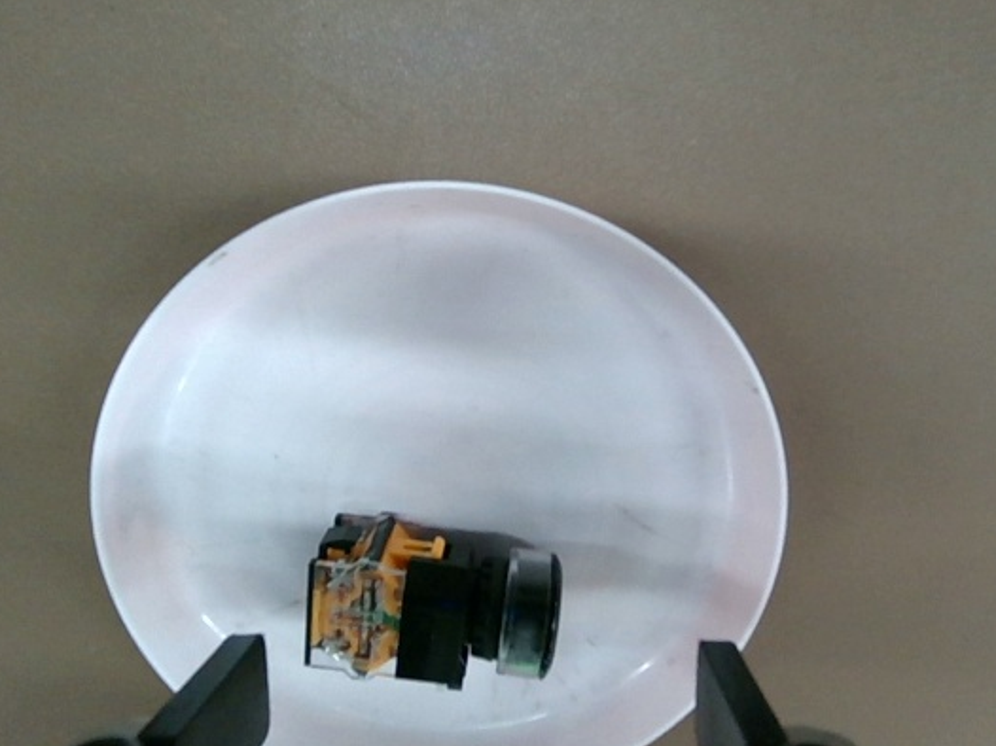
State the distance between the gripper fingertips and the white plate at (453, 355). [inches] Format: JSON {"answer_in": 3.1}
